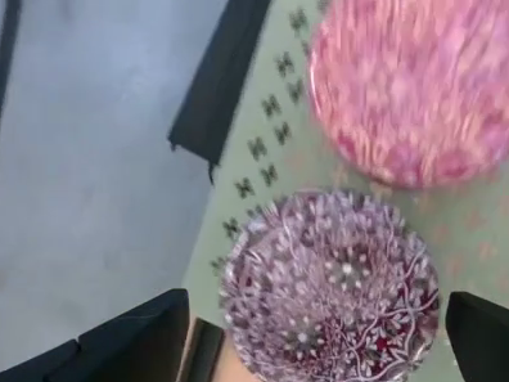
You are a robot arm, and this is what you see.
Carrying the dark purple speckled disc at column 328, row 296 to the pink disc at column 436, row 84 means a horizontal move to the right in the frame.
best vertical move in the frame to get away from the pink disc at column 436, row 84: down
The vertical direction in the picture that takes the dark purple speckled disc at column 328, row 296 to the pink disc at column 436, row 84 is up.
